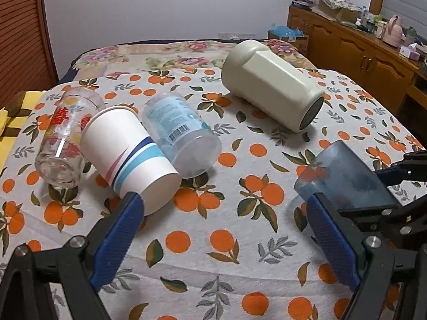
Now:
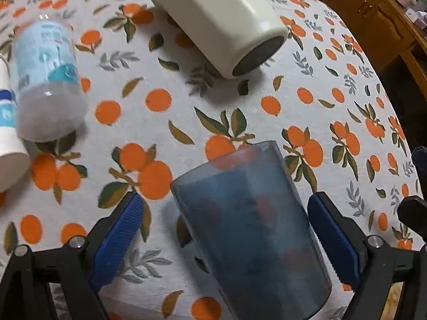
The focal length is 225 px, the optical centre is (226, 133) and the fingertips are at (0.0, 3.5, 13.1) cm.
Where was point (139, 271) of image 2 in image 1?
[276, 254]
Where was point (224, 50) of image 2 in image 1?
[293, 111]
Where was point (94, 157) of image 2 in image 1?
[226, 186]
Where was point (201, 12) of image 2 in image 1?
[273, 89]
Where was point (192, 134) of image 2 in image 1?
[286, 167]
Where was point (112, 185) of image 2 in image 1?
[245, 201]
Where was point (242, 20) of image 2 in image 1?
[299, 90]
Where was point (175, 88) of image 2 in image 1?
[266, 142]
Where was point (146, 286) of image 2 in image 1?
[283, 264]
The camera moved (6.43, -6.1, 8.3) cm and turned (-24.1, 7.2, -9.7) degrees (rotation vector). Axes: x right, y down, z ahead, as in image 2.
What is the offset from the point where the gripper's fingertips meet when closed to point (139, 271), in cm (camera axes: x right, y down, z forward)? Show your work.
Match in image 1: (276, 254)
Lens distortion: too large to triangulate
Estimated depth ≈ 11.7 cm
Right of the camera ≈ -5.6 cm
Down from the camera ≈ 8.9 cm
From the fingertips = (right, down, depth) - fingertips = (-5.6, 8.9, 11.7) - (0.0, 3.5, 13.1) = (-5.6, 5.4, -1.4) cm
Between the fingers? no
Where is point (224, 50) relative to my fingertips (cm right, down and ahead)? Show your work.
Match in image 1: (293, 111)
Lens distortion: too large to triangulate
Estimated depth ≈ 15.6 cm
Right of the camera ≈ -0.2 cm
Down from the camera ≈ -6.0 cm
From the fingertips = (right, down, depth) - fingertips = (-0.2, -6.0, 15.6) - (0.0, 3.5, 13.1) = (-0.2, -9.5, 2.5) cm
Between the fingers? no
